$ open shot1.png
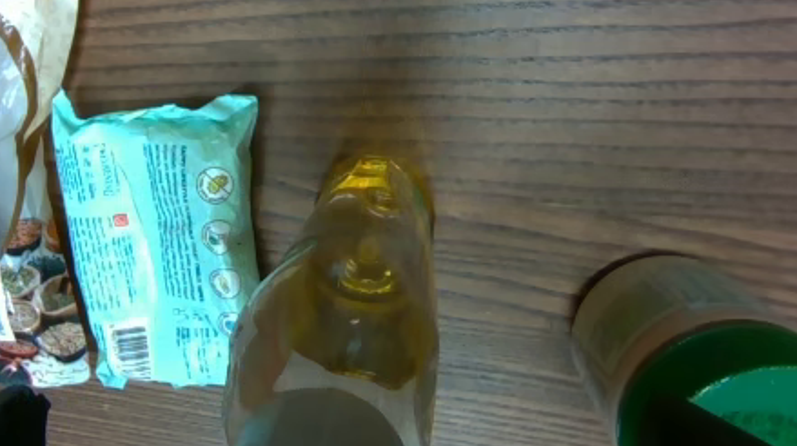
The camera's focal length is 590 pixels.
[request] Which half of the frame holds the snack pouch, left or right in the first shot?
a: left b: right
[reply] a
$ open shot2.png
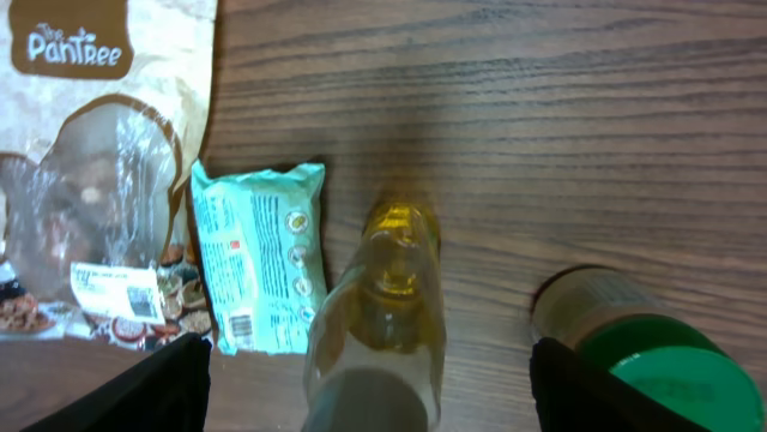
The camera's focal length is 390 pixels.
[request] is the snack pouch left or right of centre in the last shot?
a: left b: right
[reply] a
